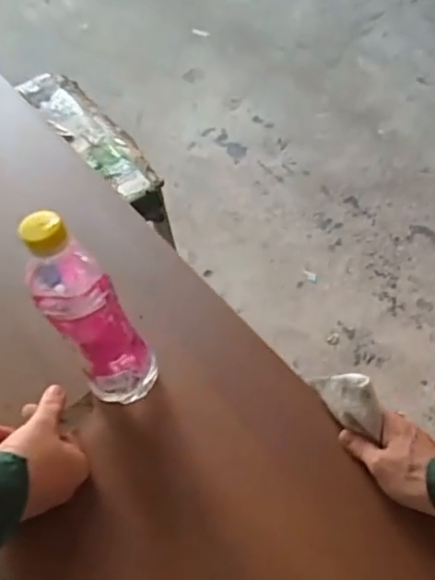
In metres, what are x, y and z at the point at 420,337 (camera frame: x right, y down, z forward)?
(0.472, 0.111, 1.302)

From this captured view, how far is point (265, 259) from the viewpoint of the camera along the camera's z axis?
150.1 centimetres

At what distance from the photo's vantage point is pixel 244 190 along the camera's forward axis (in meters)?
1.630

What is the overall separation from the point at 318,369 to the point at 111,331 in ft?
2.843

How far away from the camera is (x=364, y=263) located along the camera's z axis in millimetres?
1455

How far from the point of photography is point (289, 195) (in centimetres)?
160.8

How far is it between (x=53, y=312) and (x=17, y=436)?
0.373ft

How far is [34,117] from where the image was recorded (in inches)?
34.42

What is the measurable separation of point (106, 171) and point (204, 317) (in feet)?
1.028

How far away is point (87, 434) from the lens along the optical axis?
0.559 m

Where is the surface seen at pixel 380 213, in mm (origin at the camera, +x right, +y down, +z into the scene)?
(436, -199, 1524)

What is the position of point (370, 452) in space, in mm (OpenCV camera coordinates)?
(137, 144, 499)

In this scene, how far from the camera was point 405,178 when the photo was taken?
1594 mm

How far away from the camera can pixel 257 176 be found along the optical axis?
1658mm

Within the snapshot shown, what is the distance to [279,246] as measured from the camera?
1.518 metres

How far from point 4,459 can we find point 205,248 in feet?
3.596

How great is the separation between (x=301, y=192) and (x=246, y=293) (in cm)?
35.8

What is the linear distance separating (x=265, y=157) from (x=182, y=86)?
36.8 centimetres
